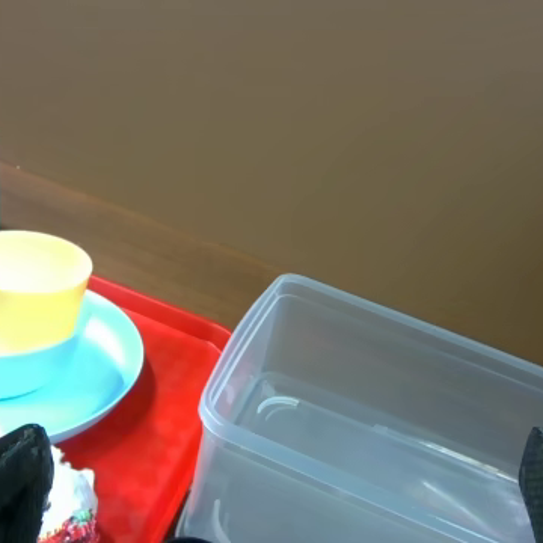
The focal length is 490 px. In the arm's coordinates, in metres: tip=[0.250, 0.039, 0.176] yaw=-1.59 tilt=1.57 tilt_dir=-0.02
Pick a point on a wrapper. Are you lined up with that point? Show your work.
Wrapper: pixel (71, 495)
Going straight down, the gripper lands: below the image
Offset right in the image ≈ -0.061 m
Offset up in the image ≈ 0.086 m
Image right, in the arm's axes = (cos(yaw), sin(yaw)) = (cos(-1.59), sin(-1.59)) = (-0.019, -1.000)
Image up, in the arm's axes = (-sin(yaw), cos(yaw)) = (1.000, -0.019)
Move = offset right · image right + offset up · image up = -0.061 · (-0.019, -1.000) + 0.086 · (1.000, -0.019) = (0.087, 0.059) m
Target = tip + move = (0.250, 0.039) + (0.087, 0.059) = (0.337, 0.098) m
Distance to move = √(0.087² + 0.059²) = 0.105 m
Lined up (within 0.02 m)? 0.105 ≥ 0.02, so no
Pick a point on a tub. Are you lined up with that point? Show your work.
Tub: pixel (442, 394)
Going straight down, the gripper lands: below the image
Offset right in the image ≈ 0.166 m
Offset up in the image ≈ 0.236 m
Image right, in the arm's axes = (cos(yaw), sin(yaw)) = (cos(-1.59), sin(-1.59)) = (-0.019, -1.000)
Image up, in the arm's axes = (-sin(yaw), cos(yaw)) = (1.000, -0.019)
Move = offset right · image right + offset up · image up = 0.166 · (-0.019, -1.000) + 0.236 · (1.000, -0.019) = (0.233, -0.170) m
Target = tip + move = (0.250, 0.039) + (0.233, -0.170) = (0.483, -0.131) m
Distance to move = √(0.233² + (-0.170)²) = 0.288 m
Lined up (within 0.02 m)? 0.288 ≥ 0.02, so no
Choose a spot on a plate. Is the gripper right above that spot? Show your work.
Plate: pixel (97, 370)
Going straight down, the gripper lands: below the image
Offset right in the image ≈ -0.091 m
Offset up in the image ≈ 0.220 m
Image right, in the arm's axes = (cos(yaw), sin(yaw)) = (cos(-1.59), sin(-1.59)) = (-0.019, -1.000)
Image up, in the arm's axes = (-sin(yaw), cos(yaw)) = (1.000, -0.019)
Move = offset right · image right + offset up · image up = -0.091 · (-0.019, -1.000) + 0.220 · (1.000, -0.019) = (0.222, 0.087) m
Target = tip + move = (0.250, 0.039) + (0.222, 0.087) = (0.472, 0.126) m
Distance to move = √(0.222² + 0.087²) = 0.238 m
Lined up (within 0.02 m)? 0.238 ≥ 0.02, so no
